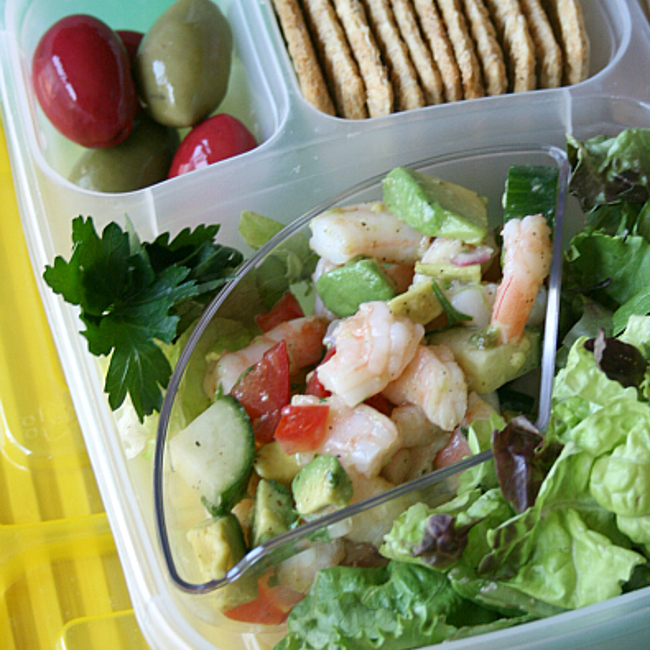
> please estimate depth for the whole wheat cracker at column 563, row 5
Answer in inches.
17.6 inches
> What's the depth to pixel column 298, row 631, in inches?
14.2 inches
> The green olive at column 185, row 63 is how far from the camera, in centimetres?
44.0 centimetres
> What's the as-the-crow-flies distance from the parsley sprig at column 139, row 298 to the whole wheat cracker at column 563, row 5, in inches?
6.0 inches
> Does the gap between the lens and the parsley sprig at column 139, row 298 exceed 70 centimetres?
No
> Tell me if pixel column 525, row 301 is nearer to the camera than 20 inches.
Yes
